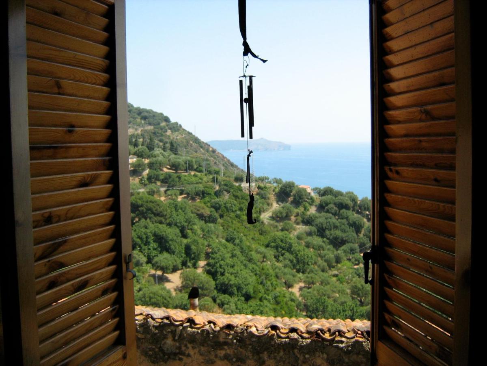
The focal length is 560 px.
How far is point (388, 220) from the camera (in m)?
1.752
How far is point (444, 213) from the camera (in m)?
1.536
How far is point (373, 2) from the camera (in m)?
1.765
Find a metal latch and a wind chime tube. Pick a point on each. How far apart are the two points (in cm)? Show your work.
Metal latch: at (366, 263), depth ≈ 177.9 cm
Wind chime tube: at (241, 109), depth ≈ 196.3 cm
Gap in the image plane ≈ 64.6 cm
Depth gap = 196.3 - 177.9 = 18.4 cm
Straight-line distance = sqrt(gap in the image plane^2 + depth gap^2) = sqrt(64.6^2 + 18.4^2) = 67.2 cm
